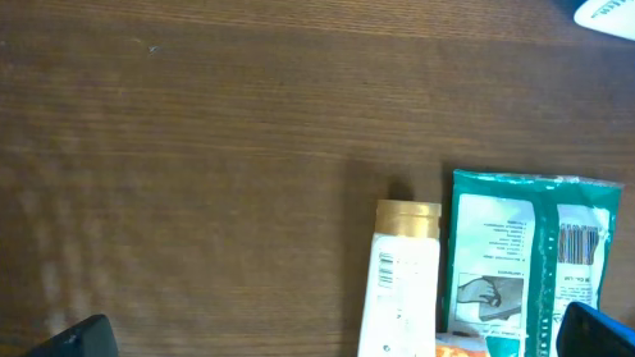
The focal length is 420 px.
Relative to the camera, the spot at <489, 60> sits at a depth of 34.5 centimeters.
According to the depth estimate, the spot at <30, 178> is 32.6 centimeters from the camera.
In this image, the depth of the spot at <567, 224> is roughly 32.4 centimeters.
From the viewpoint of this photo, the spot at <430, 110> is 34.2 centimeters away.
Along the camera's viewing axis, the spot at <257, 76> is 33.6 centimeters out.
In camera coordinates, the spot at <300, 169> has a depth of 33.6 centimeters.
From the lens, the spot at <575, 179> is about 33.8 centimeters away.
